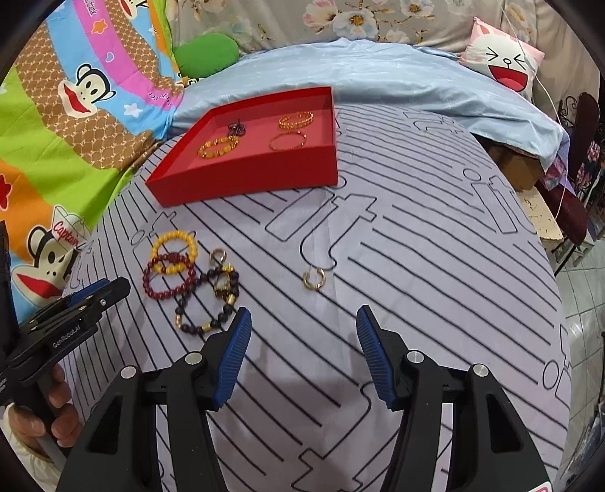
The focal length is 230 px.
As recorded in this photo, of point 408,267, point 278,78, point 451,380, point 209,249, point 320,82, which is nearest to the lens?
point 451,380

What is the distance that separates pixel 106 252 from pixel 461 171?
0.503 metres

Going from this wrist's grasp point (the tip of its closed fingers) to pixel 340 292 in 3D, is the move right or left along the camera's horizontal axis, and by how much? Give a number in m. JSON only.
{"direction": "right", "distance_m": 0.027}

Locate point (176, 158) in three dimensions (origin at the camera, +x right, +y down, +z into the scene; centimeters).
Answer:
(-19.5, -14.7, 29.9)

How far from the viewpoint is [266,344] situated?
0.161m

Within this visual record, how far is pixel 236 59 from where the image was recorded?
2.793ft

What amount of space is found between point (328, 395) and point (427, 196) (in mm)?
203

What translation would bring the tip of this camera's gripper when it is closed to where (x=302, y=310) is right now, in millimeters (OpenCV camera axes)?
(-2, 5, 42)

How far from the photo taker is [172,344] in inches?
6.70

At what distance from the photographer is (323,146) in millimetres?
199

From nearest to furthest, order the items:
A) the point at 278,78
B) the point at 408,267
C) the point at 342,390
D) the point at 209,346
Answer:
the point at 209,346, the point at 342,390, the point at 408,267, the point at 278,78

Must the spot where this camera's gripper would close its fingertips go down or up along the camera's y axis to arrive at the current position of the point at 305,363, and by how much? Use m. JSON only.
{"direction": "down", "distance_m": 0.038}

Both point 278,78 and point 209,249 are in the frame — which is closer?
point 209,249

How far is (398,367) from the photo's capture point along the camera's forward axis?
0.073 m

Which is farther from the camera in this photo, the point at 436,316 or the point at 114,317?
the point at 114,317

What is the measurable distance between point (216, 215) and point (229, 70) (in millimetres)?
934

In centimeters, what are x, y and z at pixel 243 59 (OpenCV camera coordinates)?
(-30.2, -97.7, 84.2)

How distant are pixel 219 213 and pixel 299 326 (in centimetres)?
15.8

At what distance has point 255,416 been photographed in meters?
0.131

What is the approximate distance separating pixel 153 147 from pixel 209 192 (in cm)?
39.3

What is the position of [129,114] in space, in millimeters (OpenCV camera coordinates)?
(-469, -376, 413)

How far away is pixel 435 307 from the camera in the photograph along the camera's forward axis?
0.498 ft

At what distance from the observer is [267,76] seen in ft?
1.675

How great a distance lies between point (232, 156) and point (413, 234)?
0.277 meters

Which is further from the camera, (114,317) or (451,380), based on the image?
(114,317)

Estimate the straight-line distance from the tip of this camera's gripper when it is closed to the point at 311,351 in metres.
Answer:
0.039

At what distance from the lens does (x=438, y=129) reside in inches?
11.61
